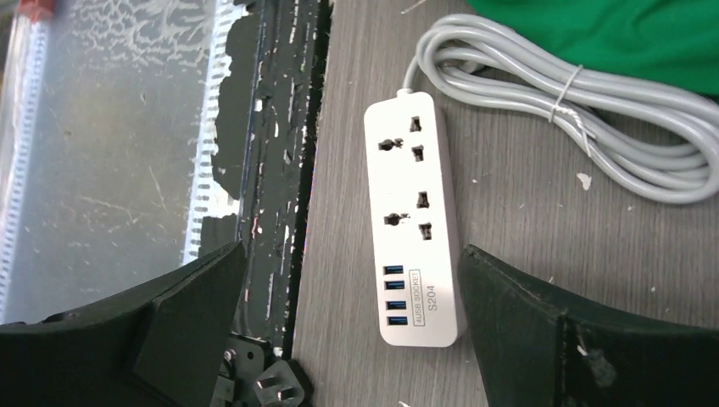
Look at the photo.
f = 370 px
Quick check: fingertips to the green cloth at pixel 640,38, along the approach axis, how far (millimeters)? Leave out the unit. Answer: 103
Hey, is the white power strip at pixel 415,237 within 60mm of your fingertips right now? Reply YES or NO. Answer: NO
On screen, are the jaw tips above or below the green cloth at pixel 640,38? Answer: below
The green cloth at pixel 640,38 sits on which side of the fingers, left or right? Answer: right
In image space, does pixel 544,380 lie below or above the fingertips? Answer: below
